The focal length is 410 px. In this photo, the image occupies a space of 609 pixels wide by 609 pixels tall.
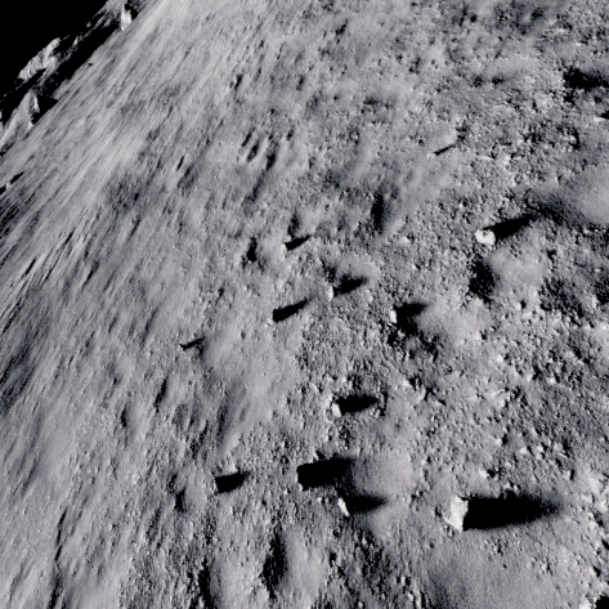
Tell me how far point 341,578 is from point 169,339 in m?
6.00

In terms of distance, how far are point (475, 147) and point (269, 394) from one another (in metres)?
4.82

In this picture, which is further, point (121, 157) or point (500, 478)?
point (121, 157)

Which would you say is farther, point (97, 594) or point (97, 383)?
point (97, 383)

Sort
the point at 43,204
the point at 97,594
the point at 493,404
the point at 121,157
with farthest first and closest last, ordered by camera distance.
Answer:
the point at 43,204 → the point at 121,157 → the point at 97,594 → the point at 493,404

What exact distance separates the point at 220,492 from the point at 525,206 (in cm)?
546

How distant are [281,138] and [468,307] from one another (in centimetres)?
760

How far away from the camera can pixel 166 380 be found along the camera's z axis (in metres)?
7.79

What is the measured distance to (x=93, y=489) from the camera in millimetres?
7203

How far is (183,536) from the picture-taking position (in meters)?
5.42

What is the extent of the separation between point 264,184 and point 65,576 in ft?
28.2

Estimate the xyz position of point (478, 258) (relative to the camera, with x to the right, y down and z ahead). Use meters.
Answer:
(2.18, -0.56, 5.28)

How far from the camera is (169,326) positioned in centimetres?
890

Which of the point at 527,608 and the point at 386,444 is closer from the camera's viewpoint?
the point at 527,608

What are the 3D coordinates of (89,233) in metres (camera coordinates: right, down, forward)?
(-8.78, -2.82, 17.02)

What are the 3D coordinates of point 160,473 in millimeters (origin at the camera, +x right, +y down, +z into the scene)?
(-2330, 2736, 6414)

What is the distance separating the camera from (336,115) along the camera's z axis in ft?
31.7

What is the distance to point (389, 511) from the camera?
4.10 meters

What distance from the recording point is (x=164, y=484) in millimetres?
6211

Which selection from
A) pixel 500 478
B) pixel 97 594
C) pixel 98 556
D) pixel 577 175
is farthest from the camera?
pixel 98 556

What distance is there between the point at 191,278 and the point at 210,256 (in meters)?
0.67

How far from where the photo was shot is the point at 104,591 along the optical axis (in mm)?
5657

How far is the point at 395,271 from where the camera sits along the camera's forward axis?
5.97 meters
